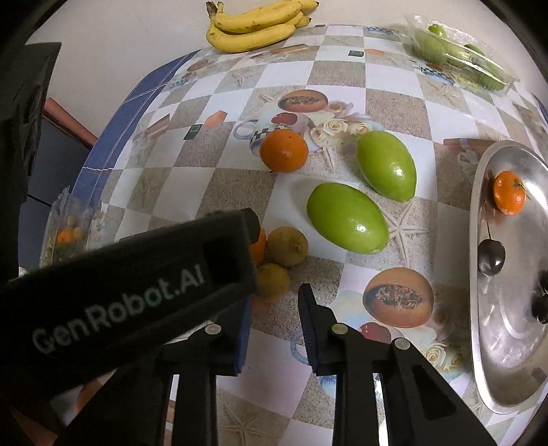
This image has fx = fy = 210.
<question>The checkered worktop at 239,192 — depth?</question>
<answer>18 cm</answer>
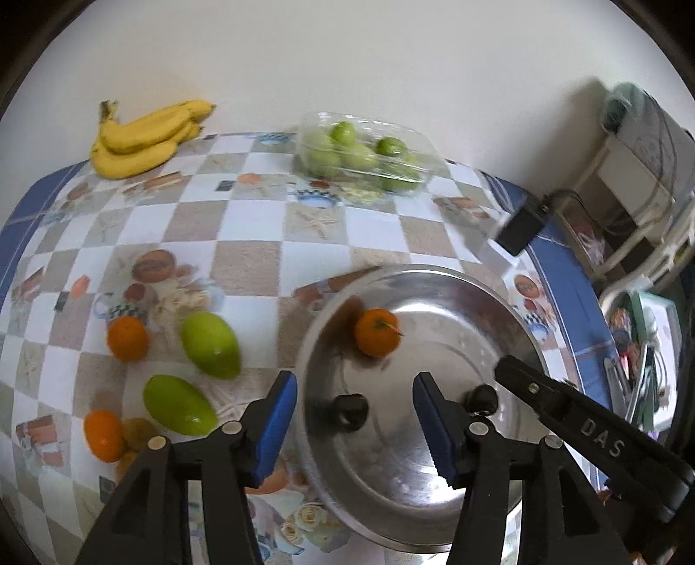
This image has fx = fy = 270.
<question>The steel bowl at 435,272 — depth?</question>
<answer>23 cm</answer>
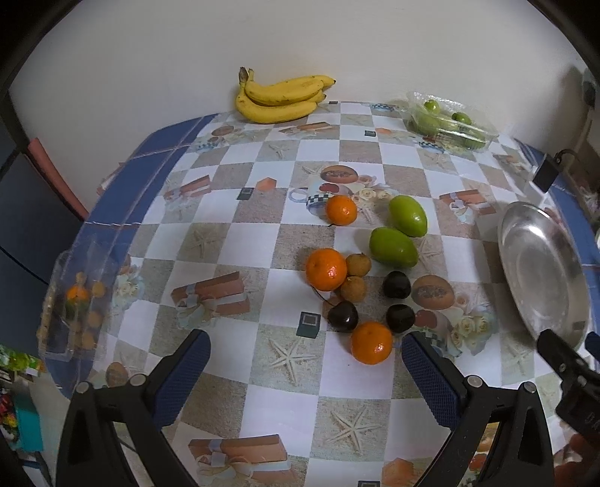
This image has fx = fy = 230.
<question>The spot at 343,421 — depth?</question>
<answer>17 cm</answer>
